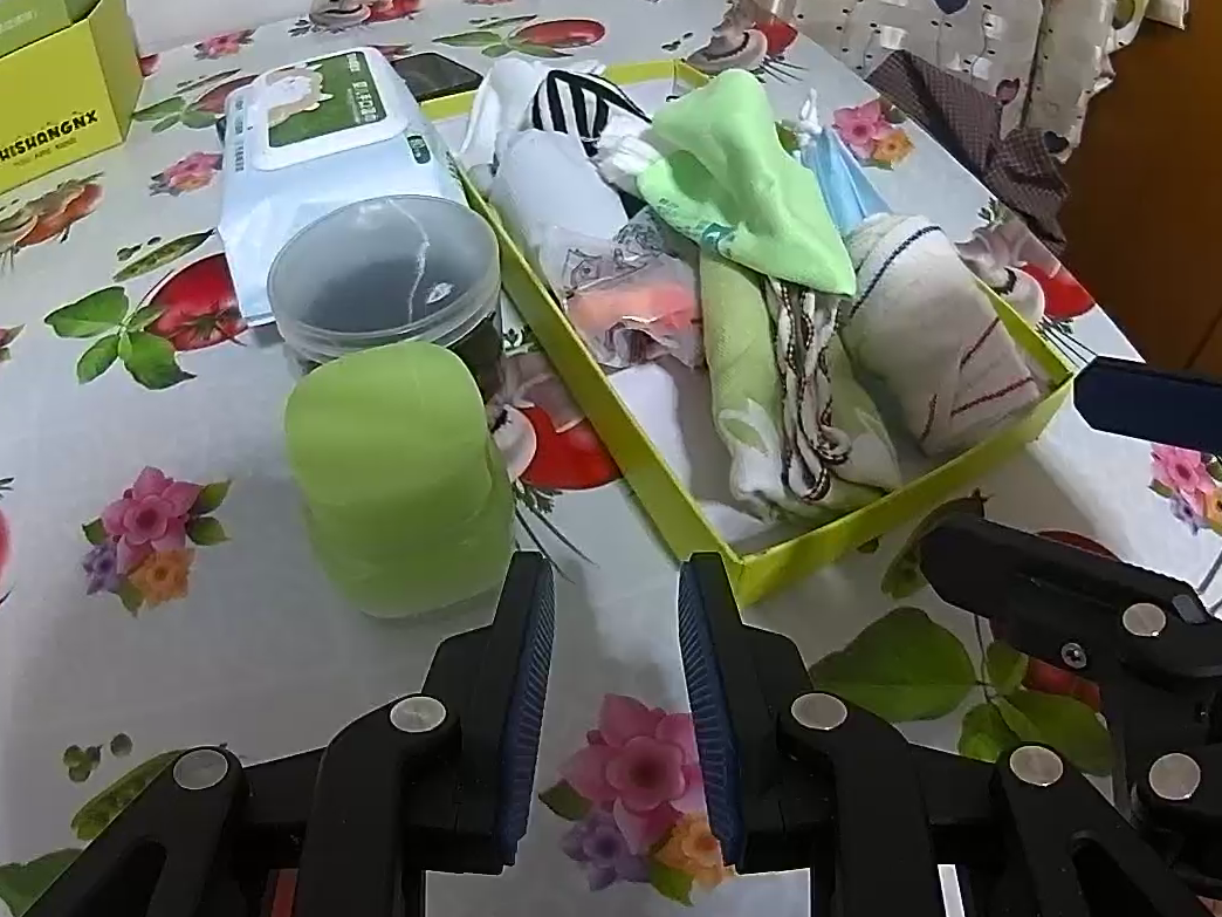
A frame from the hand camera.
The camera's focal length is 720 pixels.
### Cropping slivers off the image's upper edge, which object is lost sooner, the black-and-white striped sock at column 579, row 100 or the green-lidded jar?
the black-and-white striped sock

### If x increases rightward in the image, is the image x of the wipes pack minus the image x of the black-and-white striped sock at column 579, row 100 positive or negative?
negative

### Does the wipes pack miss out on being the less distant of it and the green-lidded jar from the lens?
yes

